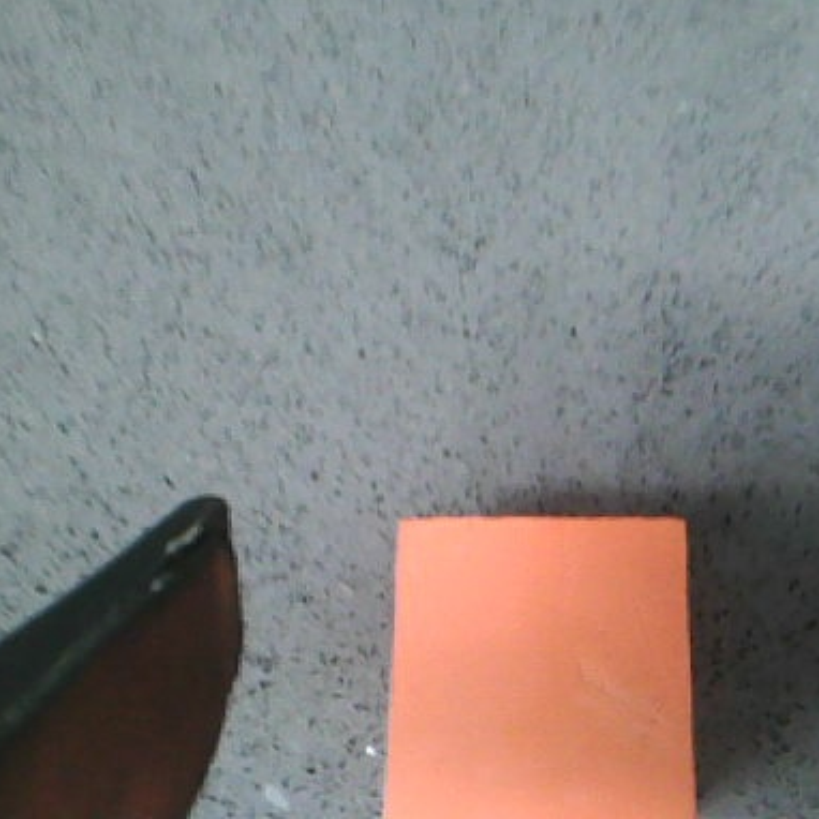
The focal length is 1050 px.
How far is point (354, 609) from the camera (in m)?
0.267
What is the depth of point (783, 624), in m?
0.267
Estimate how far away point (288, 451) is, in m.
0.284
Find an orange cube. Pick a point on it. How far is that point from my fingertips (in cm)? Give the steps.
Where the fingertips would meet: pixel (583, 569), depth ≈ 11.7 cm
Orange cube: pixel (543, 669), depth ≈ 20.4 cm
Forward = object depth - fingertip depth = 20.4 - 11.7 = 8.7 cm
Right of the fingertips ≈ -0.5 cm
Down from the fingertips ≈ 4.3 cm
Total distance = √(forward² + right² + down²) = √(8.7² + (-0.5)² + 4.3²) = 9.7 cm
